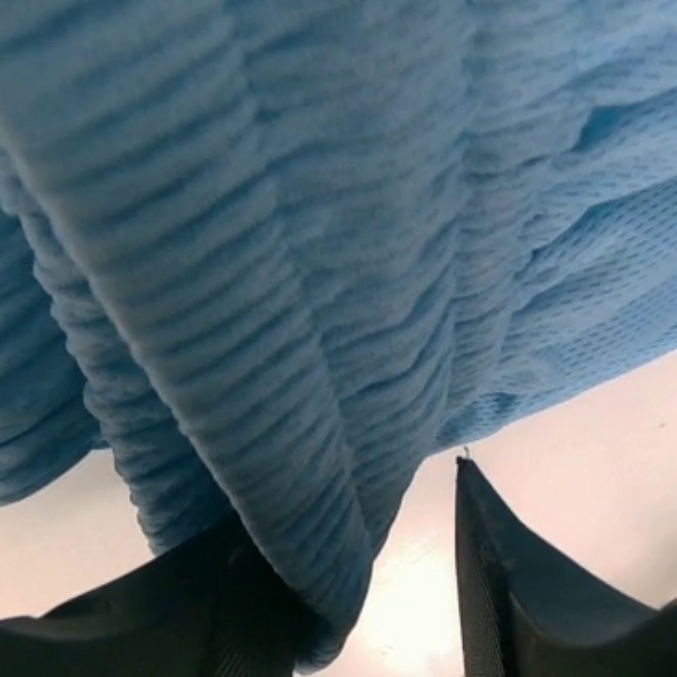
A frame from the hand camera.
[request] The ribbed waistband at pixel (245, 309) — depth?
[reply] ~80 mm
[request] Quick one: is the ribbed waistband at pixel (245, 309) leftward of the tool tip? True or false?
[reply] true
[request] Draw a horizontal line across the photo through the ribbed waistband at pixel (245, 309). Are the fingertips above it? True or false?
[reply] false
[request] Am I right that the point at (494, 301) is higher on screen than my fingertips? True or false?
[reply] true
